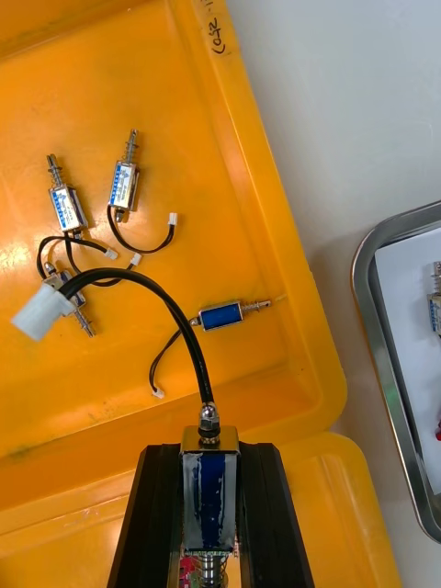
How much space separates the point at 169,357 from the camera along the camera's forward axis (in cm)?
27.5

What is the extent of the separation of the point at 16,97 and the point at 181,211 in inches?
5.37

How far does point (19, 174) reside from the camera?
25.2 centimetres

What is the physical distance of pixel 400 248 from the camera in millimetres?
260

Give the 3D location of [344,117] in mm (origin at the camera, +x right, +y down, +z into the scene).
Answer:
(92, -117, 250)

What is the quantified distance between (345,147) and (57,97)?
20.3 cm

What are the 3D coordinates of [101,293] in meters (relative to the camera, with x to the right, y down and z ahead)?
(-0.081, 0.006, 0.266)

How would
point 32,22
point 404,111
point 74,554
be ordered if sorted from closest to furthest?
point 32,22
point 404,111
point 74,554

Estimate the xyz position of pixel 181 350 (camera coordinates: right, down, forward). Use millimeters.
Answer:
(-23, 50, 274)

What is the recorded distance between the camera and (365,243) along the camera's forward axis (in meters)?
0.233

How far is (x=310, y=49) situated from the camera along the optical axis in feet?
0.796

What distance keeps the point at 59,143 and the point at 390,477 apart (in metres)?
0.364

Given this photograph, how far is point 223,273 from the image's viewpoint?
10.43 inches

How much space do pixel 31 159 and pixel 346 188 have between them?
0.224 metres

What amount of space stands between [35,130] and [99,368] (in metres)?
0.177

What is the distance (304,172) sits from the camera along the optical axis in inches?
10.06

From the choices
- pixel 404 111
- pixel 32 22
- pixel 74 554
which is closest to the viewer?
pixel 32 22

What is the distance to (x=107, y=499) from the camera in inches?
8.71

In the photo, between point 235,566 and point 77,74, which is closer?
point 77,74

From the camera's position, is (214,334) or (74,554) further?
(74,554)

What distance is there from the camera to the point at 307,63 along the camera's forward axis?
0.244 metres

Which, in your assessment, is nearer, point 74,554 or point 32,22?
point 32,22

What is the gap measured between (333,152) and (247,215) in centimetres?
7.6
